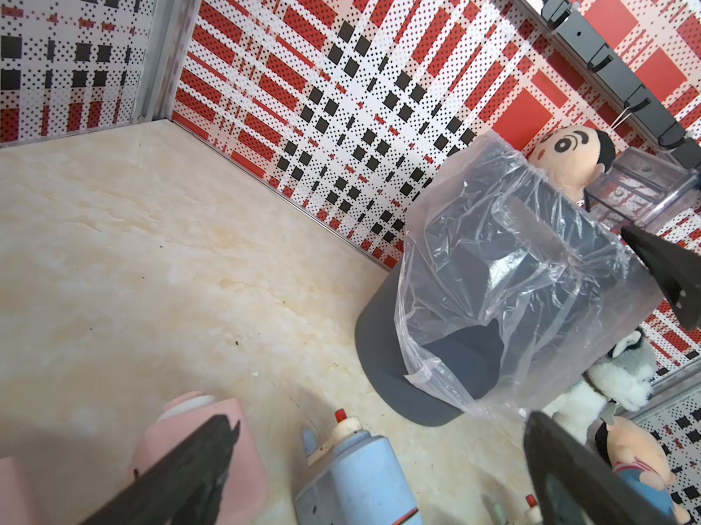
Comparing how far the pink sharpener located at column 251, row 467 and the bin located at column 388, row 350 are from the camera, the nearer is the pink sharpener.
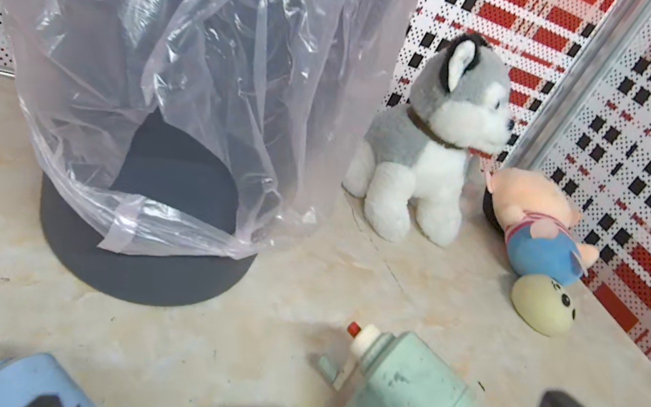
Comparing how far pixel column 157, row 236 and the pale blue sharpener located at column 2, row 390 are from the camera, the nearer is the pale blue sharpener located at column 2, row 390.
